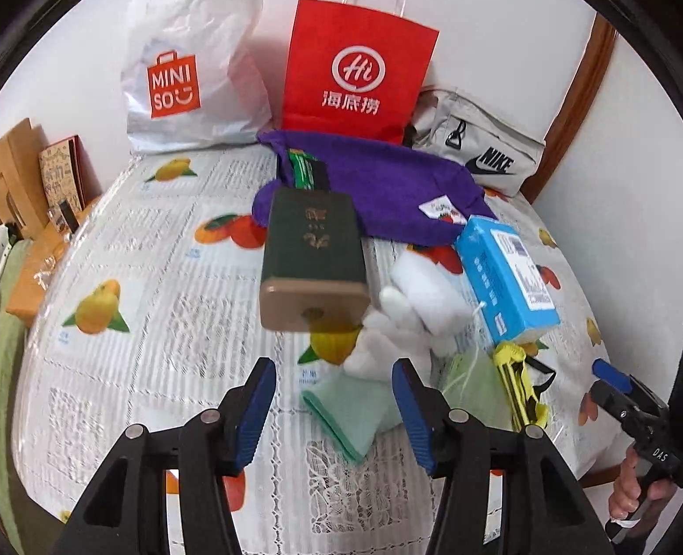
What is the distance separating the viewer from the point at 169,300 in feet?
0.69

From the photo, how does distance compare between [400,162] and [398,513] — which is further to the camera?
[400,162]

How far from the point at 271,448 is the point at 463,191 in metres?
0.46

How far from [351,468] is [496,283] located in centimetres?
23.7

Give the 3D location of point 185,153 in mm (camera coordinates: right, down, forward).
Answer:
(-253, -210, 357)

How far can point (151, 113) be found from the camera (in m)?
0.27

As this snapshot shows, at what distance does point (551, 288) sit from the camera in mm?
364

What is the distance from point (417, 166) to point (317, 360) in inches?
15.68

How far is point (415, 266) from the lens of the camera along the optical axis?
9.32 inches

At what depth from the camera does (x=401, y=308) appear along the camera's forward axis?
0.741 ft

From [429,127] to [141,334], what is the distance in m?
0.56

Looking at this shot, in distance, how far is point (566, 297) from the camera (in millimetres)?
367

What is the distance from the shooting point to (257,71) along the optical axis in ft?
1.06

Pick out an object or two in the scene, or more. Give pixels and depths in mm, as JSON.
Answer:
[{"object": "counter", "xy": [132, 377], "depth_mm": 160}, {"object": "purple towel", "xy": [396, 188], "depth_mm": 398}, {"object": "white gloves", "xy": [409, 307], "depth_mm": 227}]

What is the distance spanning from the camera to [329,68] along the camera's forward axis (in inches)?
13.27

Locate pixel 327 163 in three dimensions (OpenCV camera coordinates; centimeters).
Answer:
(-2.1, -18.0, 39.7)

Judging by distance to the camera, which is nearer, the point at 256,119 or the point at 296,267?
the point at 296,267

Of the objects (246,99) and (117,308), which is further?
(246,99)
